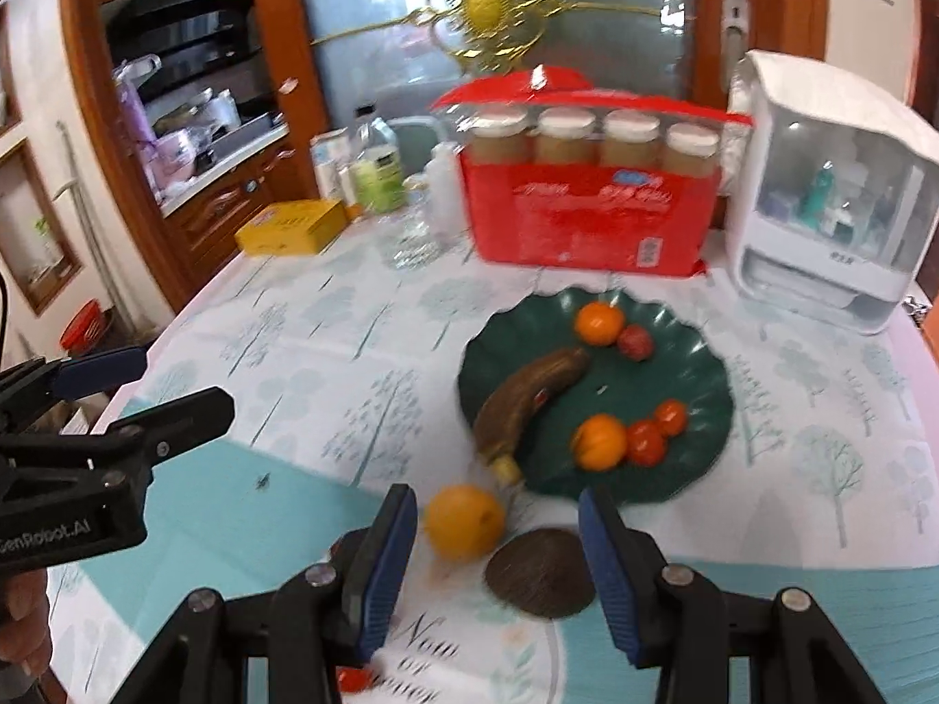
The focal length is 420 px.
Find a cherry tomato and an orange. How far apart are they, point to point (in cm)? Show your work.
Cherry tomato: pixel (645, 437), depth ≈ 30.1 cm
Orange: pixel (600, 443), depth ≈ 29.2 cm
Offset in the image plane ≈ 3.9 cm
Depth offset = 30.1 − 29.2 = 0.9 cm
Straight-line distance = √(offset in the image plane² + depth offset²) = √(3.9² + 0.9²) = 4.0 cm
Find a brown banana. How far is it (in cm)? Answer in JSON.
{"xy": [501, 421], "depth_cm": 30.2}
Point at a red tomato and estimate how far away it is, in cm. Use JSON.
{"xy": [349, 678], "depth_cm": 20.6}
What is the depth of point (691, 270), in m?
0.468
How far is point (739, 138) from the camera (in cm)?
35.6
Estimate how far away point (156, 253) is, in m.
0.943
